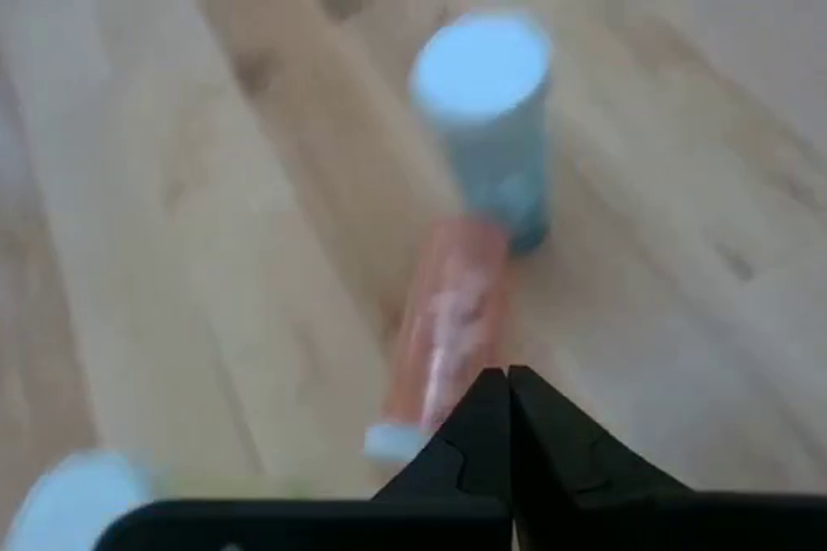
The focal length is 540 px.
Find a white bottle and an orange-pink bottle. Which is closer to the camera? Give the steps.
White bottle: at (479, 83), depth: about 10.2 cm
Orange-pink bottle: at (456, 297), depth: about 13.3 cm
Depths: 10.2 < 13.3
Closer: white bottle
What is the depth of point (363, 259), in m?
0.17
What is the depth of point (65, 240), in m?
0.20
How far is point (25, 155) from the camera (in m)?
0.22
